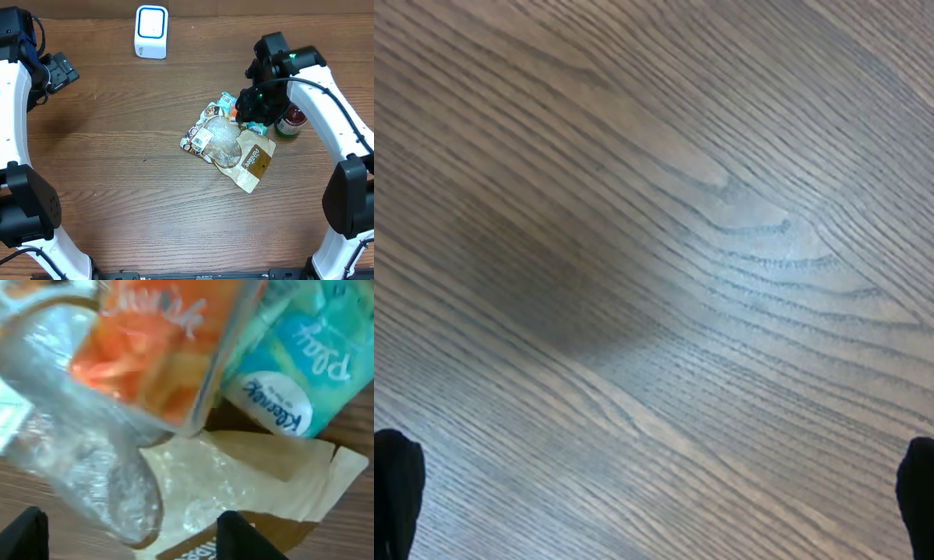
Camera frame vertical offset sign from the gripper axis for the teal tissue pack seen at (317, 360):
up
wrist frame vert delta from the gripper's centerline to the orange printed packet seen at (162, 324) (centimeters; positive means down):
-4.0
end effector lateral offset to the orange printed packet seen at (162, 324) (centimeters; use signs: + is left):
-0.7
the teal tissue pack seen at (317, 360) sideways distance from gripper (centimeters; use signs: + is left):
-7.3
depth reading for the orange printed packet seen at (162, 324) (centimeters):
12.4
remaining stroke from the fingertips to the teal tissue pack seen at (317, 360) (centimeters):
7.5
